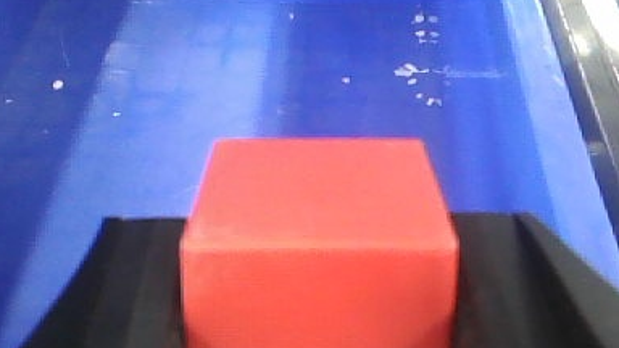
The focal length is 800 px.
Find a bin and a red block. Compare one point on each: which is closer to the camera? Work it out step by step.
Bin: pixel (37, 33), depth ≈ 61.6 cm
Red block: pixel (321, 250), depth ≈ 9.4 cm
Comparison: 9.4 < 61.6
Answer: red block
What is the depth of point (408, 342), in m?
0.100
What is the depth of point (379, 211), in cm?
10.2
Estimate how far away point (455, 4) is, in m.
0.529
